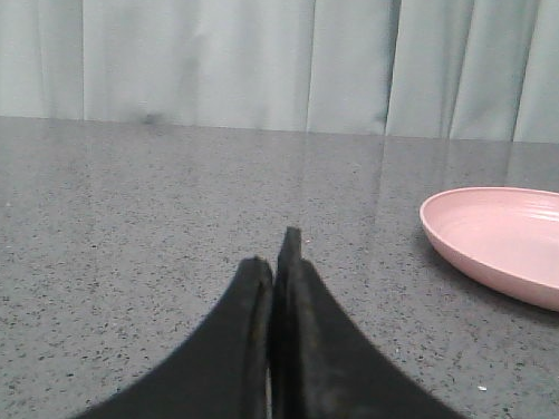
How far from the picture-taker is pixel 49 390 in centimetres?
25.7

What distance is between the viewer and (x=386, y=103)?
30.91 inches

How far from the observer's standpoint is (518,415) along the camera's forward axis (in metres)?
0.257

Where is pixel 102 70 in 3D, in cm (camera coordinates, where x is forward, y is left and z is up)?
(76.0, 24.9, 19.5)

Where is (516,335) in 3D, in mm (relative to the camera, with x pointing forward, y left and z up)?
(318, -134, -71)

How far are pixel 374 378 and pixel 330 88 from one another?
726 mm

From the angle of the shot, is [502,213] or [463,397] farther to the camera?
[502,213]

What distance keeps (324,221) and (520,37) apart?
490 mm

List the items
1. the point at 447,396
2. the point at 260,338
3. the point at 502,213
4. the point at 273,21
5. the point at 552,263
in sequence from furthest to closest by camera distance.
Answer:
the point at 273,21, the point at 502,213, the point at 552,263, the point at 447,396, the point at 260,338

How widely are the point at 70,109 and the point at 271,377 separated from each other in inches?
29.57

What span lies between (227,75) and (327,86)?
0.144 m

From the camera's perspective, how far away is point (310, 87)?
30.37 inches

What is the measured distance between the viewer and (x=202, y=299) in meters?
0.339

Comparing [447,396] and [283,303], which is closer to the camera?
[283,303]

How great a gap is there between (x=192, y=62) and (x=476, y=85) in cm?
40.8

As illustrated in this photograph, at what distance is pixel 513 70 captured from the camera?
0.778 m

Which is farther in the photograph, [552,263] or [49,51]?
[49,51]

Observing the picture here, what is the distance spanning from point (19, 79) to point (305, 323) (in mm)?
789

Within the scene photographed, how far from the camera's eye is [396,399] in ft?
0.227

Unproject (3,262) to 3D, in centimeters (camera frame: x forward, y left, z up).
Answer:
(37.4, 18.5, -3.5)

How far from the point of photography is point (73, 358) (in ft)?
0.921

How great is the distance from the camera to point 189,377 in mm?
73

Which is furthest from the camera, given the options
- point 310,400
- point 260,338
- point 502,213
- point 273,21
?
point 273,21
